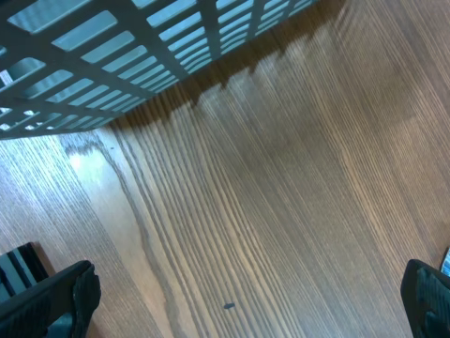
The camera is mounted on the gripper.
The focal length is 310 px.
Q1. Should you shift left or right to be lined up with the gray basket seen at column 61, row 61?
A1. left

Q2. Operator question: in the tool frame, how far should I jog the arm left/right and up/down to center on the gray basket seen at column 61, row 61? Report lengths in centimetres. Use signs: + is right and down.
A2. [-8.5, -5.6]

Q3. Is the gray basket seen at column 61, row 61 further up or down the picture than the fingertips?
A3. up

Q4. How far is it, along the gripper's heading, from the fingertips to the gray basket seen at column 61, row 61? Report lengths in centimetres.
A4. 7.4

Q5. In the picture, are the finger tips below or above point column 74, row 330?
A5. above

